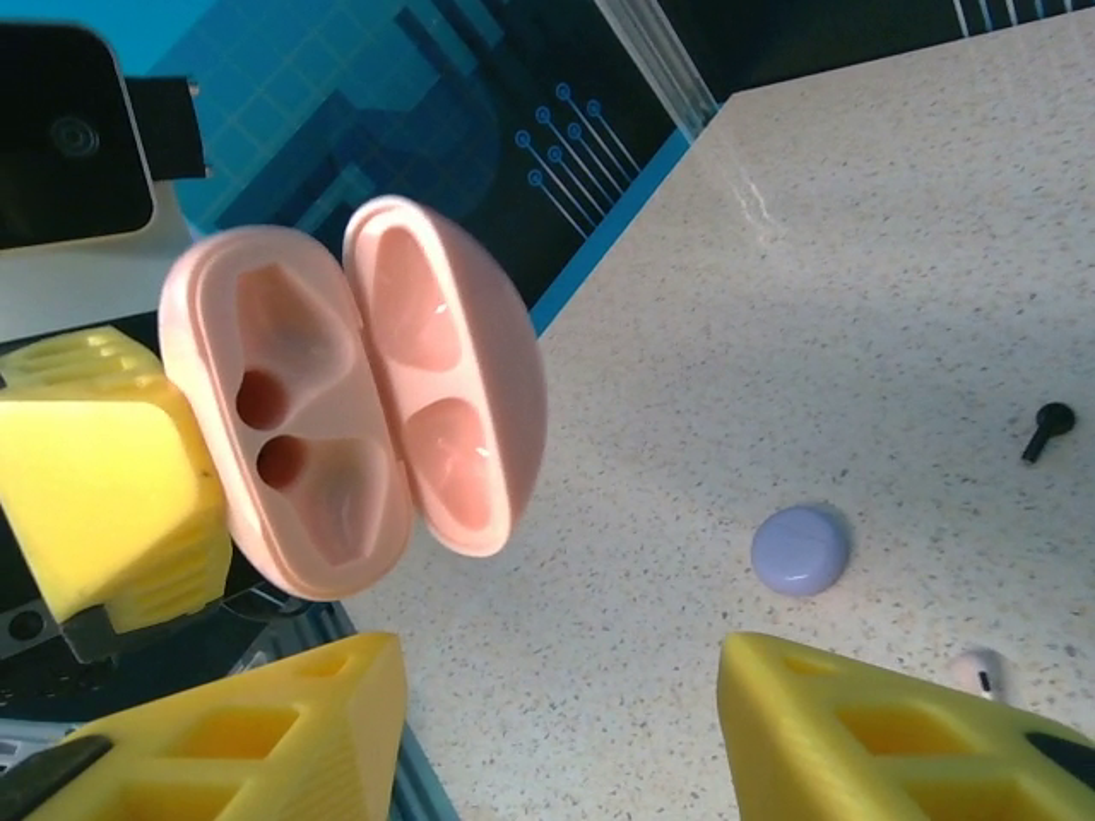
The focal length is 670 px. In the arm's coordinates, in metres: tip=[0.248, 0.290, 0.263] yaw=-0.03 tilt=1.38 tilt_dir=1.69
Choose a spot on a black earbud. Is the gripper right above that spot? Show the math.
Black earbud: at (1047, 430)
Where the gripper would land: below the image
Gap right in the image ~ 0.110 m
Gap up in the image ~ 0.186 m
Image right, in the arm's axes = (cos(yaw), sin(yaw)) = (cos(-0.03), sin(-0.03)) = (1.000, -0.030)
Image up, in the arm's axes = (-sin(yaw), cos(yaw)) = (0.030, 1.000)
Move = gap right * image right + gap up * image up = 0.110 * (1.000, -0.030) + 0.186 * (0.030, 1.000) = (0.116, 0.183) m
New position = tip + move = (0.248, 0.290) + (0.116, 0.183) = (0.364, 0.473) m
Distance to move = sqrt(0.116**2 + 0.183**2) = 0.217 m
Lined up (within 0.02 m)? 0.217 >= 0.02, so no
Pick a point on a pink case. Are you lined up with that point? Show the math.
Pink case: at (344, 402)
Where the gripper would land: below the image
Gap right in the image ~ -0.003 m
Gap up in the image ~ 0.020 m
Image right, in the arm's axes = (cos(yaw), sin(yaw)) = (cos(-0.03), sin(-0.03)) = (1.000, -0.030)
Image up, in the arm's axes = (-sin(yaw), cos(yaw)) = (0.030, 1.000)
Move = gap right * image right + gap up * image up = -0.003 * (1.000, -0.030) + 0.020 * (0.030, 1.000) = (-0.002, 0.020) m
New position = tip + move = (0.248, 0.290) + (-0.002, 0.020) = (0.246, 0.310) m
Distance to move = sqrt((-0.002)**2 + 0.020**2) = 0.02010 m
Lined up (within 0.02 m)? 0.02010 >= 0.02, so no
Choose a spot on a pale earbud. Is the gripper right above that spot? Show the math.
Pale earbud: at (979, 673)
Where the gripper would land: below the image
Gap right in the image ~ 0.034 m
Gap up in the image ~ 0.090 m
Image right, in the arm's axes = (cos(yaw), sin(yaw)) = (cos(-0.03), sin(-0.03)) = (1.000, -0.030)
Image up, in the arm's axes = (-sin(yaw), cos(yaw)) = (0.030, 1.000)
Move = gap right * image right + gap up * image up = 0.034 * (1.000, -0.030) + 0.090 * (0.030, 1.000) = (0.037, 0.089) m
New position = tip + move = (0.248, 0.290) + (0.037, 0.089) = (0.285, 0.379) m
Distance to move = sqrt(0.037**2 + 0.089**2) = 0.096 m
Lined up (within 0.02 m)? 0.096 >= 0.02, so no
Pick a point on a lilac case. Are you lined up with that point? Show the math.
Lilac case: at (799, 548)
Where the gripper would land: below the image
Gap right in the image ~ -0.015 m
Gap up in the image ~ 0.173 m
Image right, in the arm's axes = (cos(yaw), sin(yaw)) = (cos(-0.03), sin(-0.03)) = (1.000, -0.030)
Image up, in the arm's axes = (-sin(yaw), cos(yaw)) = (0.030, 1.000)
Move = gap right * image right + gap up * image up = -0.015 * (1.000, -0.030) + 0.173 * (0.030, 1.000) = (-0.010, 0.173) m
New position = tip + move = (0.248, 0.290) + (-0.010, 0.173) = (0.238, 0.463) m
Distance to move = sqrt((-0.010)**2 + 0.173**2) = 0.173 m
Lined up (within 0.02 m)? 0.173 >= 0.02, so no
